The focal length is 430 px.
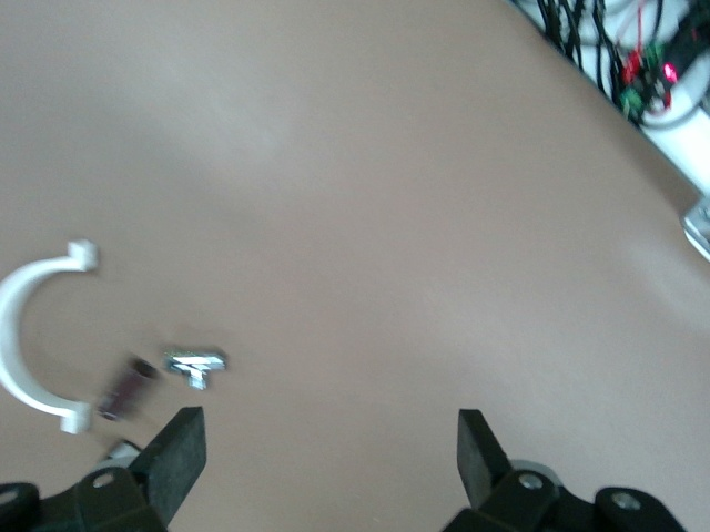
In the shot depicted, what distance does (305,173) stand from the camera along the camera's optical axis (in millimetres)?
454

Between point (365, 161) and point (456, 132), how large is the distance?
0.102 meters

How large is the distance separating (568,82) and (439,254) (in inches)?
9.06

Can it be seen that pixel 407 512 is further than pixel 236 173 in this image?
Yes

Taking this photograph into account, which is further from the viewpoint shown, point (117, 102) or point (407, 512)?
point (407, 512)

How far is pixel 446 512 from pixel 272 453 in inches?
8.19

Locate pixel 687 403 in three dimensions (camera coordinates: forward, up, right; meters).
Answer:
(0.485, -0.152, 0.374)

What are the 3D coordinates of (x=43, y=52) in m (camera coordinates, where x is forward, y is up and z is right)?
(0.437, 0.224, -0.322)

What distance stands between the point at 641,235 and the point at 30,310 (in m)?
0.667

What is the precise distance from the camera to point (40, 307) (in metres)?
0.454

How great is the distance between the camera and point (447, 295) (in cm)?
46.7

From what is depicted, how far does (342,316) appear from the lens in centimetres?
46.5

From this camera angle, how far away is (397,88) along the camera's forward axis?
1.481 ft

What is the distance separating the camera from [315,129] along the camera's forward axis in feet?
1.481

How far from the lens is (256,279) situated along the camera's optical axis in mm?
459

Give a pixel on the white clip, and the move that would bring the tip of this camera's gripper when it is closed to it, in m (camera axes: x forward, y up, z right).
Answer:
[9,330], offset (0.288, -0.002, -0.360)

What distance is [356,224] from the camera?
1.506ft
